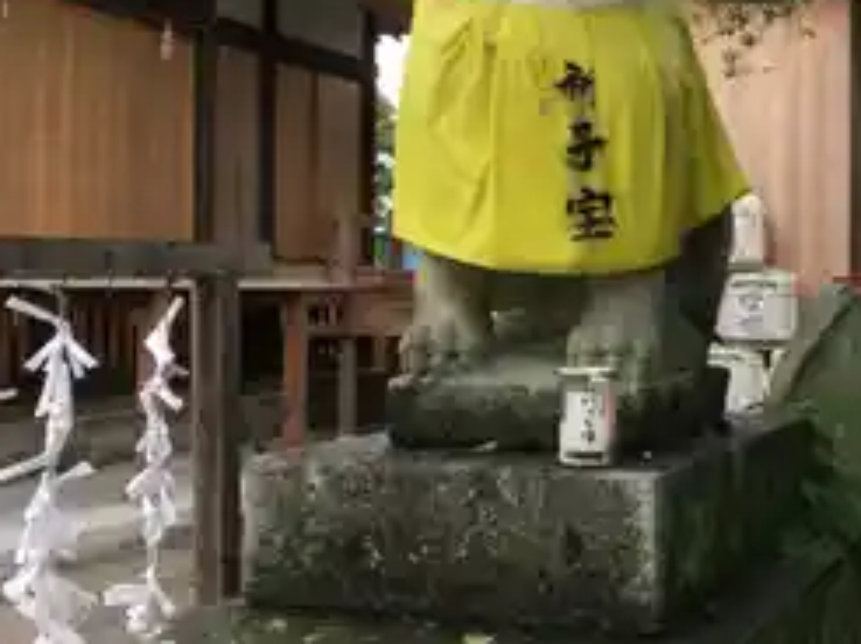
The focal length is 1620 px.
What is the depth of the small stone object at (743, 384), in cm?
811.3
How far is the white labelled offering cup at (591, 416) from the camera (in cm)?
213.3
